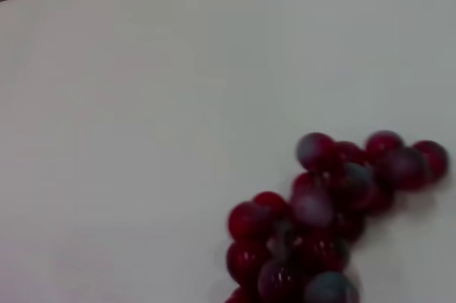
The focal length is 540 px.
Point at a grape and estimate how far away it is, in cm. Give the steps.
Pixel: (316, 146)
Opposite edges: (295, 152), (334, 152)
Size in pixels = 334 - 295 = 39 px
True size ≈ 1.9 cm
Depth = focal length × true size / size in pixels = 540 × 1.9 / 39 = 26.3 cm
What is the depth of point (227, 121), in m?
0.339
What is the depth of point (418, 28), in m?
0.340
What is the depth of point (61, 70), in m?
0.436
